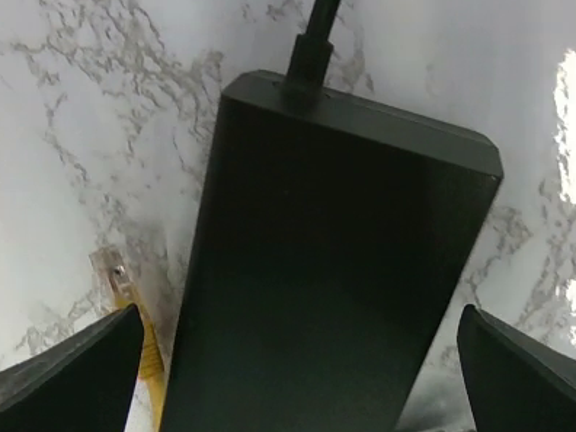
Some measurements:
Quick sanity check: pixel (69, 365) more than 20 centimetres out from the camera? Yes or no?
No.

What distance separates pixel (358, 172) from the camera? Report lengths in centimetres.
11.0

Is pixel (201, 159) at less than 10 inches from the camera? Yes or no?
Yes.

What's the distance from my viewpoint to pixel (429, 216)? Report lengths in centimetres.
11.1

